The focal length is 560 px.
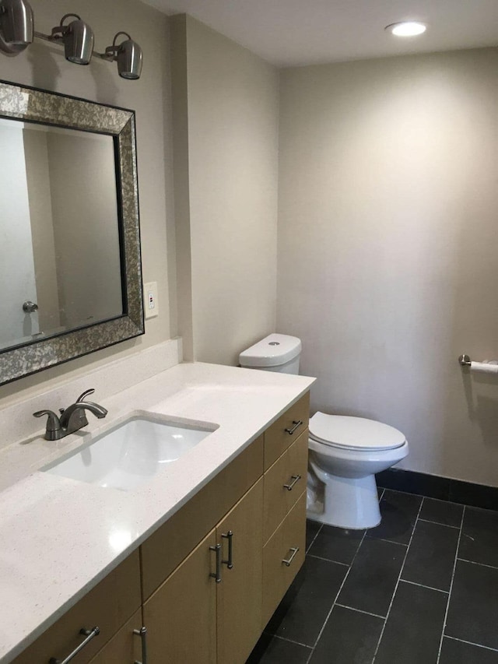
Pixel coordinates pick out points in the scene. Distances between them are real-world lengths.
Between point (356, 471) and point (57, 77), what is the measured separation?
77.6 inches

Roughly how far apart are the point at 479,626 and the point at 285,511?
829 mm

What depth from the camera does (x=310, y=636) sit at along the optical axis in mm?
2018

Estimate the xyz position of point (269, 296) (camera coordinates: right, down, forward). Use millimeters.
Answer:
(109, -189, 2977)

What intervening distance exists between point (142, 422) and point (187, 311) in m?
0.62

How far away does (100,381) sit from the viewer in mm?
1837

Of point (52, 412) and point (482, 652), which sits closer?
point (52, 412)

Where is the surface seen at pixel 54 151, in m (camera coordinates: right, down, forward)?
(-0.55, -0.51, 1.58)

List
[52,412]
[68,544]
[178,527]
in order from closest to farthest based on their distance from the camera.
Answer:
[68,544] < [178,527] < [52,412]

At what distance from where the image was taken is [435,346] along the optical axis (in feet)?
9.07

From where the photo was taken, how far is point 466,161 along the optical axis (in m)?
2.55

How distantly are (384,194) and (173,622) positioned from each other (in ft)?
6.91

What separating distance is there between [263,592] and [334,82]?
2.26 m

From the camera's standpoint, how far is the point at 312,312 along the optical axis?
118 inches

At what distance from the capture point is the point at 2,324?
1467mm

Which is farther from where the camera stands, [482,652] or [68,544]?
[482,652]

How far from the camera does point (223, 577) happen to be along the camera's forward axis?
61.0 inches

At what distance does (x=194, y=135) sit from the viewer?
2135mm

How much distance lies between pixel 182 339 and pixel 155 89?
93 cm

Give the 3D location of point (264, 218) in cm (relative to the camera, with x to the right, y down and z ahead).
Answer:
(8, -57, 282)

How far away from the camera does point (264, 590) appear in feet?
6.14

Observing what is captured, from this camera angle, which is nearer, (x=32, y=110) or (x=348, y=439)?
(x=32, y=110)

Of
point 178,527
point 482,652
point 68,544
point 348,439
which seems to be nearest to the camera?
point 68,544
